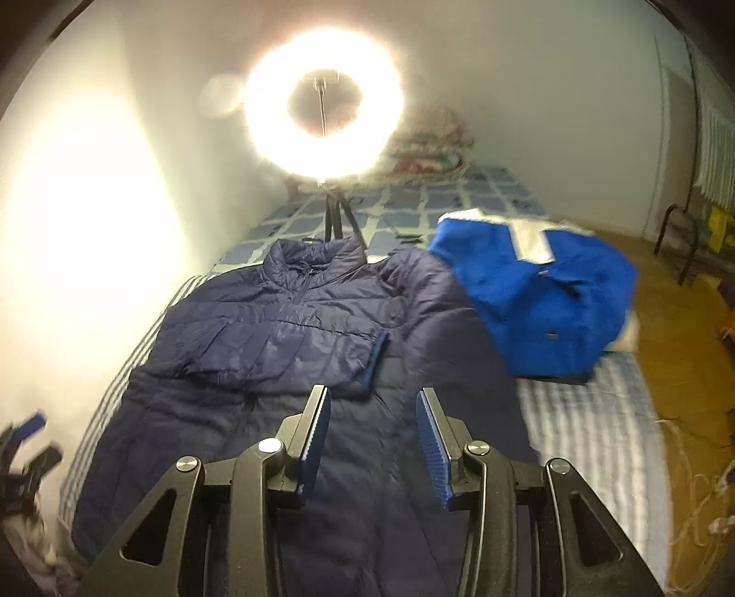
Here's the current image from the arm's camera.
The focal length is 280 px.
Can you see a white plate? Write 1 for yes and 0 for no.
0
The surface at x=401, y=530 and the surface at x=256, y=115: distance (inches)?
Looks like 24.3 inches.
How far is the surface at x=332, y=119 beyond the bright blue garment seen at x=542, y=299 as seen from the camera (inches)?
5.1 inches more distance.
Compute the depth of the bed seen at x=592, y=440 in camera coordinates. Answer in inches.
About 9.3 inches from the camera.
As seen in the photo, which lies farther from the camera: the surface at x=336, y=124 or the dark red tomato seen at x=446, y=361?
I can't spot any dark red tomato.
